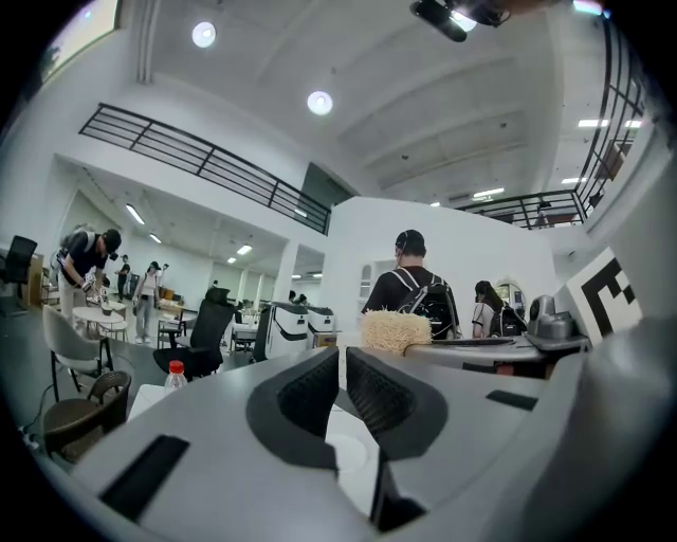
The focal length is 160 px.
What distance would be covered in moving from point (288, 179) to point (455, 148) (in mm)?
5197

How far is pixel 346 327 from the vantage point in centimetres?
269.1

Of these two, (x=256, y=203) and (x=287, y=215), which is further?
(x=287, y=215)

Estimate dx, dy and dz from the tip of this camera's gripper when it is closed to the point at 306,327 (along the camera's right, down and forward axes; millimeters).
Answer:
(-521, 839, 2194)

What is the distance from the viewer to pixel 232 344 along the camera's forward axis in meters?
2.622

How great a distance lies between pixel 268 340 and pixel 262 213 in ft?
7.338

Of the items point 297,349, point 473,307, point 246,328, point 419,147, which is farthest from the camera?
point 419,147

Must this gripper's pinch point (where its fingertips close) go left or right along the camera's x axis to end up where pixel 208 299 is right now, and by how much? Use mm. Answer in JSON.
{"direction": "left", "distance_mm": 1390}

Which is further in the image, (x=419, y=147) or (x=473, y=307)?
(x=419, y=147)

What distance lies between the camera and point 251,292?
5812 millimetres

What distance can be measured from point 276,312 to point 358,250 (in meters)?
1.824

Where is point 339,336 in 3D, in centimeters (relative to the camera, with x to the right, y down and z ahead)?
(-1.6, 92.7, 209.5)

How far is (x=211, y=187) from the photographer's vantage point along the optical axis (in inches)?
81.26

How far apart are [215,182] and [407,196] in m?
6.638

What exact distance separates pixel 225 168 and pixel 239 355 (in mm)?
3455

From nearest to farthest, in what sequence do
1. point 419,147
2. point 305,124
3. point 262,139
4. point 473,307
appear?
point 473,307, point 262,139, point 305,124, point 419,147

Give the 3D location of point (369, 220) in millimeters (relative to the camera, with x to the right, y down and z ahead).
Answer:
(576, -939, 3022)

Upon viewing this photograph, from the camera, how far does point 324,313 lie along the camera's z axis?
8.770 feet

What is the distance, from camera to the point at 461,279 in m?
1.761

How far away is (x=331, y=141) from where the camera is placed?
13.280ft

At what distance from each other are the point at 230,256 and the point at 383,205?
5.274 meters

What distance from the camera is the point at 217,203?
7.088 ft

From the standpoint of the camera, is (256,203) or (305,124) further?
(305,124)

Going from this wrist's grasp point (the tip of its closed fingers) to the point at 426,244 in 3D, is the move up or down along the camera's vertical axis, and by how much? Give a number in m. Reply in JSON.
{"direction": "up", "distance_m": 0.416}

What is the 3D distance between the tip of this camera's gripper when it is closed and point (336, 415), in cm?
59.3

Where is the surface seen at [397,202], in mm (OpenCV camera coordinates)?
(1020, -1184, 2656)

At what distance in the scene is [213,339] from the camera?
1.150m
